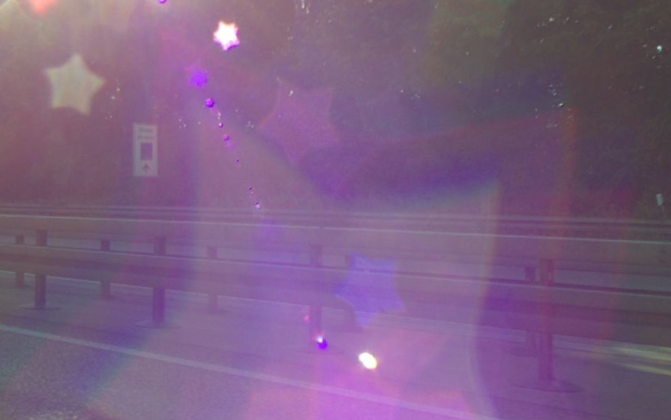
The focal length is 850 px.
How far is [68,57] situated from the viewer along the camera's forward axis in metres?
33.9

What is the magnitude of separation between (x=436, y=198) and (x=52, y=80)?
18554 millimetres

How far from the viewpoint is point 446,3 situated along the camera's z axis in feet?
80.7

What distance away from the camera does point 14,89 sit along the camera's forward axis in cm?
3682

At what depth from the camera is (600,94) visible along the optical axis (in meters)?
23.1

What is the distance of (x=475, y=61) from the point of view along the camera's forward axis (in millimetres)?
25016

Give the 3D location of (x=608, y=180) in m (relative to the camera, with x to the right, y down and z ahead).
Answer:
(7.13, -0.79, 23.70)

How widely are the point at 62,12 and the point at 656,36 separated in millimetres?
22650

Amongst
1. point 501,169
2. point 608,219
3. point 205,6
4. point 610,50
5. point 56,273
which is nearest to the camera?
point 56,273

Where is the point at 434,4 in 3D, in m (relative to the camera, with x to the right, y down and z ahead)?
(2.69, -5.59, 24.16)

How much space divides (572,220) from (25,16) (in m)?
27.9

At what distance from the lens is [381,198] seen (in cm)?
2630

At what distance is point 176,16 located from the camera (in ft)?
96.5

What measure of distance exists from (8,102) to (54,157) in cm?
411

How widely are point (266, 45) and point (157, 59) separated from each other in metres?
5.96

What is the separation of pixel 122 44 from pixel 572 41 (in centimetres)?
1839

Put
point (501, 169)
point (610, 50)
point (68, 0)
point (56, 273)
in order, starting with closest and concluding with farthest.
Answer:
1. point (56, 273)
2. point (610, 50)
3. point (501, 169)
4. point (68, 0)

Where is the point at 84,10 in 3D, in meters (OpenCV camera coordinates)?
(-9.61, -7.41, 31.50)

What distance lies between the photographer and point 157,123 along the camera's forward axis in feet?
108

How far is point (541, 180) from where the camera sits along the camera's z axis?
2410 centimetres

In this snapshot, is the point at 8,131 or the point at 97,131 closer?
the point at 97,131

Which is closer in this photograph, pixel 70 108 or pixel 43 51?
pixel 70 108

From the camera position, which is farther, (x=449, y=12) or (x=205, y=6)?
(x=205, y=6)
